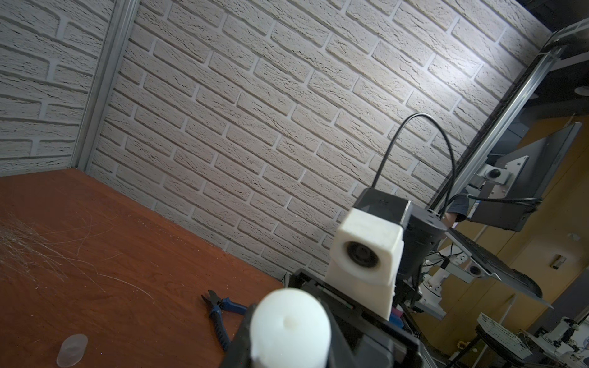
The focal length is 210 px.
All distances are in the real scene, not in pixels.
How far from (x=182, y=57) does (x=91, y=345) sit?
62.7 cm

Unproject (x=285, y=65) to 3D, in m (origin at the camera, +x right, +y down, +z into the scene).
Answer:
(-0.027, -0.303, 0.587)

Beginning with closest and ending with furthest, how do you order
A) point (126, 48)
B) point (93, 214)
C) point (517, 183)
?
point (93, 214) < point (517, 183) < point (126, 48)

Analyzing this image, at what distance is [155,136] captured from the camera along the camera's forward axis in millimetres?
631

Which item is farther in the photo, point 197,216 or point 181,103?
point 197,216

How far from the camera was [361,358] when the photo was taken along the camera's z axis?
12.2 cm

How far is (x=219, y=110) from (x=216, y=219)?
0.318 m

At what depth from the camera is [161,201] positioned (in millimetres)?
667

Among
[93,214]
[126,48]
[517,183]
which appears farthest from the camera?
[126,48]

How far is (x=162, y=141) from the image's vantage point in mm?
633

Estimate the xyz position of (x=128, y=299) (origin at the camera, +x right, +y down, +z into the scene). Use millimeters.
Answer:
(-305, 198, 366)

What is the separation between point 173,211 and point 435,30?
2.939ft

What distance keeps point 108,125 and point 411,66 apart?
892 mm

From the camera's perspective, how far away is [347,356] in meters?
0.064

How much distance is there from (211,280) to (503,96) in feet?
3.006

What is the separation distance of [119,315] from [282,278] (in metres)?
0.465

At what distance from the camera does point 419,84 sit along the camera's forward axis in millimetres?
598

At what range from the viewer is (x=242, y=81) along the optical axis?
59.8 centimetres

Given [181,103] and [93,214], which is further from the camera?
[181,103]

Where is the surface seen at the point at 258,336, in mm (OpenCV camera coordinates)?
(-11, 43, 62)

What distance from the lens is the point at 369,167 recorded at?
0.646 metres

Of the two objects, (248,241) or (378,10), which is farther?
(248,241)

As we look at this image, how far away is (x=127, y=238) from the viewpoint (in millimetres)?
482
